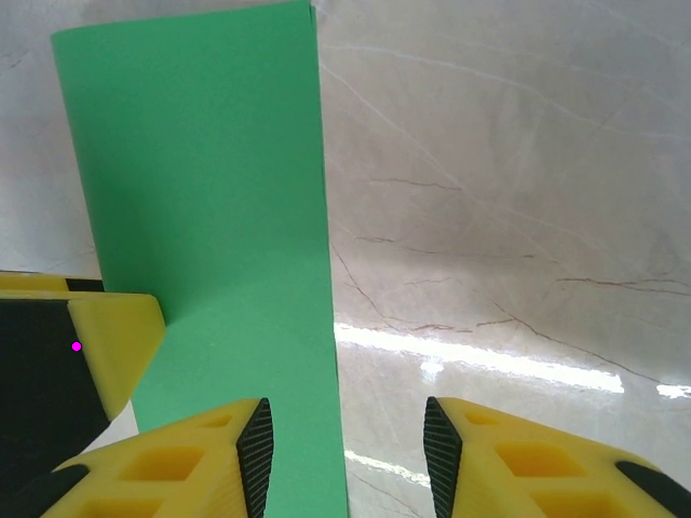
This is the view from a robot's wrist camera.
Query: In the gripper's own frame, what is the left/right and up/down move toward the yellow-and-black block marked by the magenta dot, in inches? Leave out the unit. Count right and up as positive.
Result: [-2.8, 0.2]
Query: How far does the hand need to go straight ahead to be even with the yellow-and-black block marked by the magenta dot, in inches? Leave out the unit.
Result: 0.8
